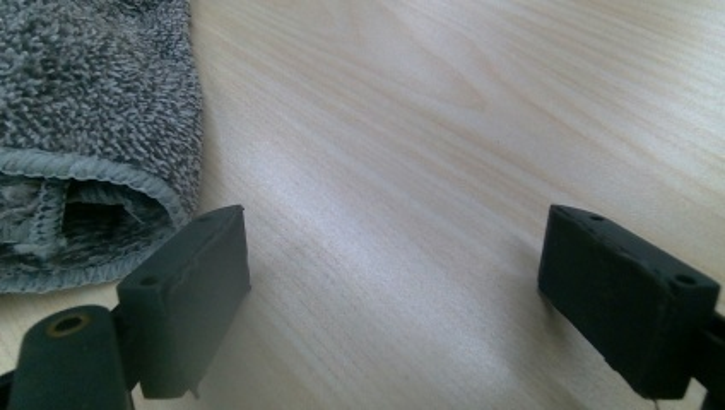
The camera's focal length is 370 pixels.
The surface at (221, 212) is how far from the camera? Use a full sentence.
The depth of the surface at (221, 212) is 8.4cm.

How far is the surface at (688, 93) from me, looking through this camera? Use a full sentence.
The distance between the lens and the surface at (688, 93) is 13.5cm.

Which one is more distant from the lens: the surface at (264, 53) or the surface at (371, 279)? Use a full sentence.
Between the surface at (264, 53) and the surface at (371, 279), the object deeper in the scene is the surface at (264, 53).

How far away does the surface at (394, 284) sit from the point where this was shot? Use a full sentence.
Along the camera's viewing axis, the surface at (394, 284) is 10.3cm out.

Please report the distance between the lens and the surface at (301, 332). Use a full sentence.
The surface at (301, 332) appears at a camera distance of 9.7cm.

Does the gap between the lens and the surface at (373, 214) exceed 5.7cm?
Yes.

